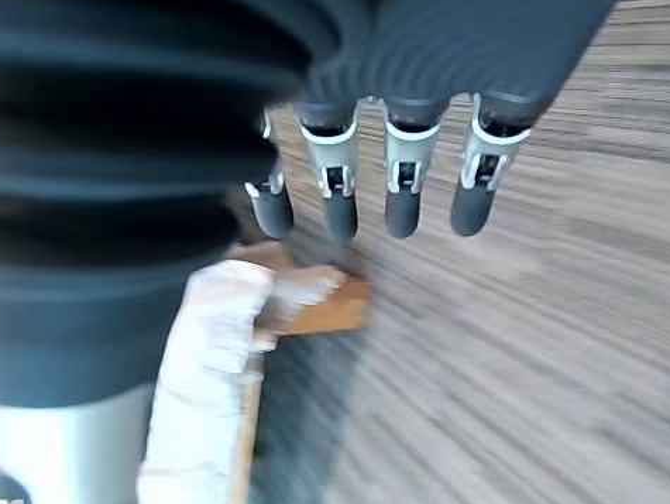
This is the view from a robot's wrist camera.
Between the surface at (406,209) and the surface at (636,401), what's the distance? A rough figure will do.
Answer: Around 21 in.
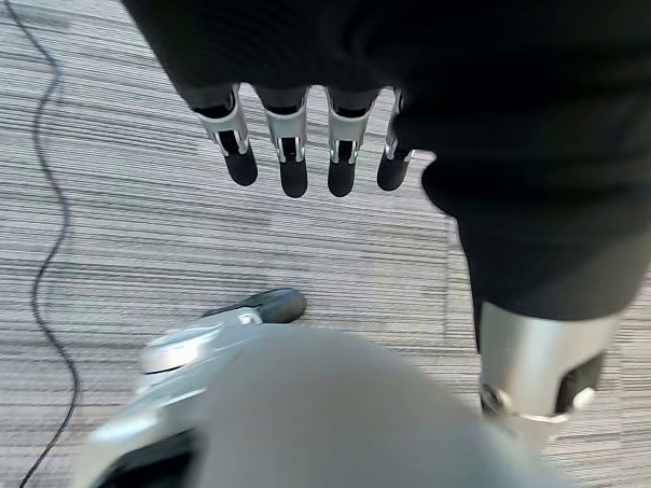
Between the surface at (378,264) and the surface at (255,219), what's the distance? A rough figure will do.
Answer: Around 9 in.
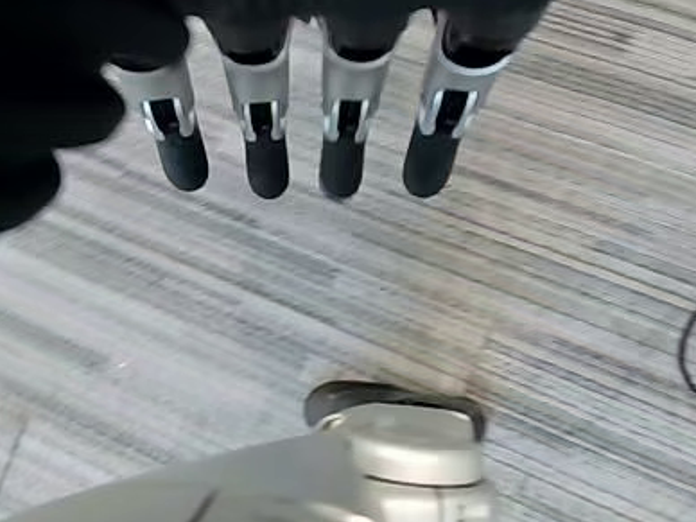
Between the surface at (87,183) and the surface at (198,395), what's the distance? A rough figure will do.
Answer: Around 11 in.
